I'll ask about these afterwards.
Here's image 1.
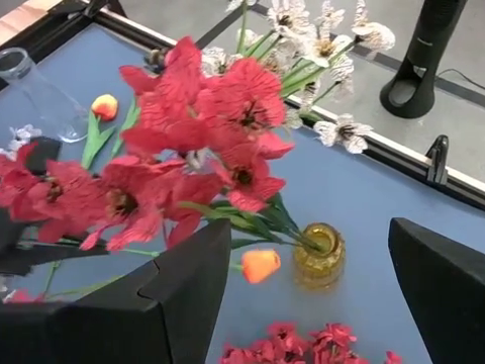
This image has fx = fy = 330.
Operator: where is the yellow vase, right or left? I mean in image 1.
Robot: right
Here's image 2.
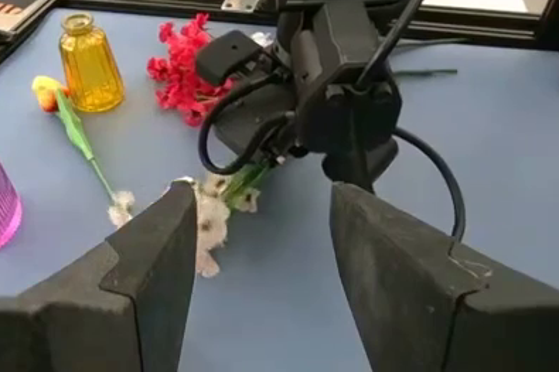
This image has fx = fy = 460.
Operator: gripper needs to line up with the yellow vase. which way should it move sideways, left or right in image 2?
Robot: left
